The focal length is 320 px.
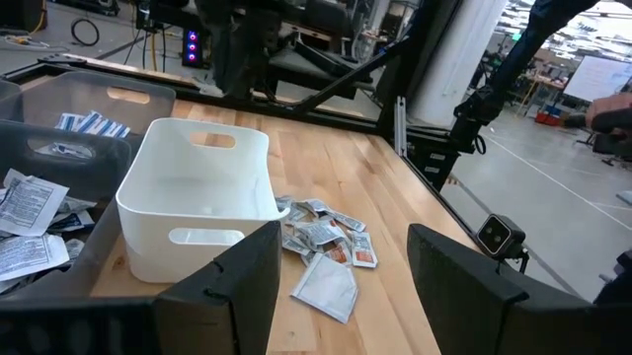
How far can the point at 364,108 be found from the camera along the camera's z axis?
0.87 metres

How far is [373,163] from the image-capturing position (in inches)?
25.24

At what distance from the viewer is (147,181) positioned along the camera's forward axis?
34.0cm

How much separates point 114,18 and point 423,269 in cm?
439.3

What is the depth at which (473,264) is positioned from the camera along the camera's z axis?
7.5cm

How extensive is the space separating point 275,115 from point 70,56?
42.8cm

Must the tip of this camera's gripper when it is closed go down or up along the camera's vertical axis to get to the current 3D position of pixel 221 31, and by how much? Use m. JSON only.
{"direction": "up", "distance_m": 0.144}

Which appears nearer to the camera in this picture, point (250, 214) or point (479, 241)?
point (250, 214)

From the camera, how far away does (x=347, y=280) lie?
336mm

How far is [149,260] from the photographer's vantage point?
25.4cm

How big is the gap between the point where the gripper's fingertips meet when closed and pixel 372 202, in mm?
402

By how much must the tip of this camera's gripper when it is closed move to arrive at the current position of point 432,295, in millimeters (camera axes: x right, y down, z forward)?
(21, 13, -21)

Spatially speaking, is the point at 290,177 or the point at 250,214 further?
the point at 290,177

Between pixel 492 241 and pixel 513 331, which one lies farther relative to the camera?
pixel 492 241

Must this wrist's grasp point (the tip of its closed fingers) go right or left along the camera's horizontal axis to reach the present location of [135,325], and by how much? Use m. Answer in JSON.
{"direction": "left", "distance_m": 0.031}

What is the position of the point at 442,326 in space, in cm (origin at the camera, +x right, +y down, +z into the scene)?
(3.3, 3.8, 8.3)

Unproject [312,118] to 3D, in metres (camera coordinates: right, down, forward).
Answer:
(-0.014, -0.147, 0.755)

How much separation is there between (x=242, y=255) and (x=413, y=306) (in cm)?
30.5

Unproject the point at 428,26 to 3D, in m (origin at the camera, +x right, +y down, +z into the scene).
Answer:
(0.236, -0.335, 0.687)

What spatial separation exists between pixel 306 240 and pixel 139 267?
0.17 meters

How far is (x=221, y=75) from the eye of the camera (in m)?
0.28

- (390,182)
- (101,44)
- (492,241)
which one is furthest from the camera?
(101,44)

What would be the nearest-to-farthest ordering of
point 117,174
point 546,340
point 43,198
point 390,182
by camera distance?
point 546,340, point 43,198, point 117,174, point 390,182

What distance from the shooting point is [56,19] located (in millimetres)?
3106

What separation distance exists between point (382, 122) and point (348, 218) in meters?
0.43

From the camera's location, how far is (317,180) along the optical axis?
52.6 centimetres

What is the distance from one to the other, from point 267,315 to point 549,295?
66 millimetres
